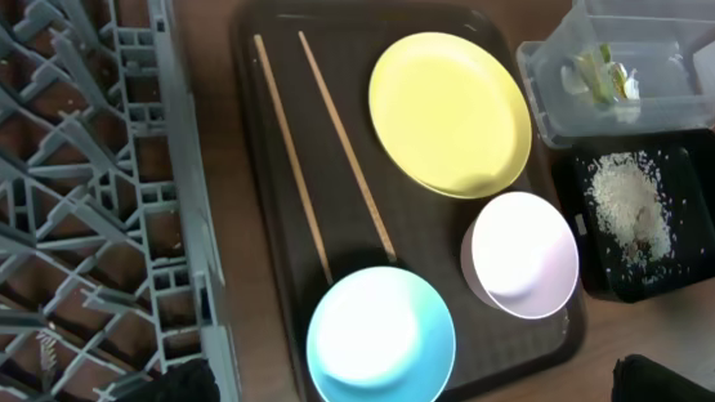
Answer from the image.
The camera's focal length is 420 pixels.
Query: Where would you grab the black tray at pixel (x=508, y=347), its right or left side, to pull it out toward the nearest side edge of the image?
Result: right
Query: Would cropping away the right half of the photo leave the part of the black tray at pixel (x=508, y=347) in it?
Result: no
